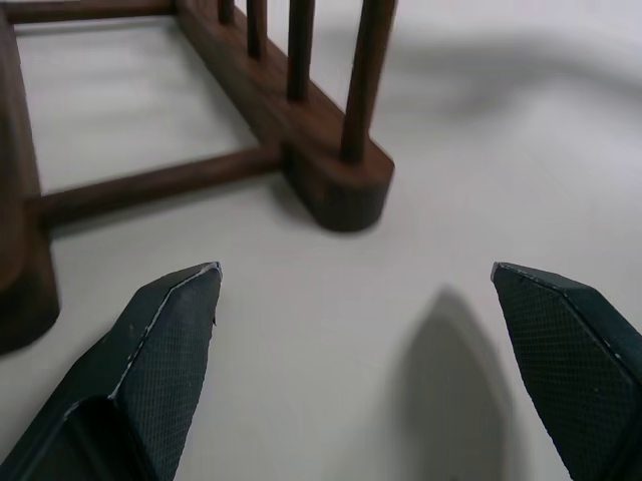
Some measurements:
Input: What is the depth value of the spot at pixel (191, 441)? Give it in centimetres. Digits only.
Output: 8
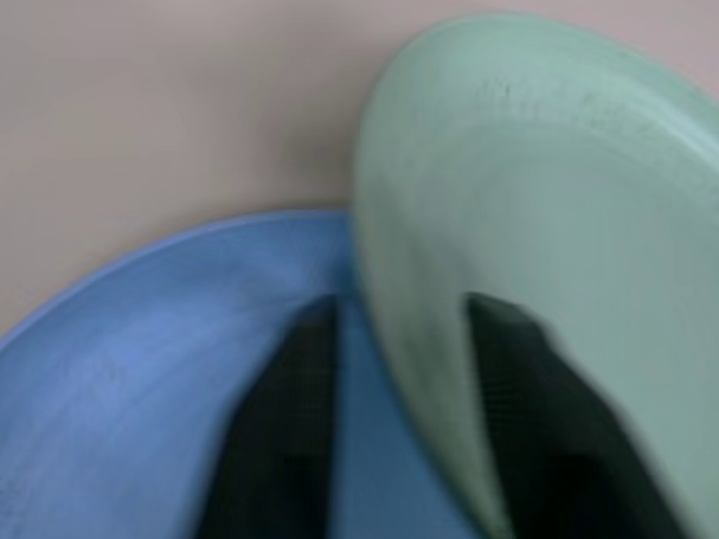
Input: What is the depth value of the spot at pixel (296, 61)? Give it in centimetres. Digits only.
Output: 16
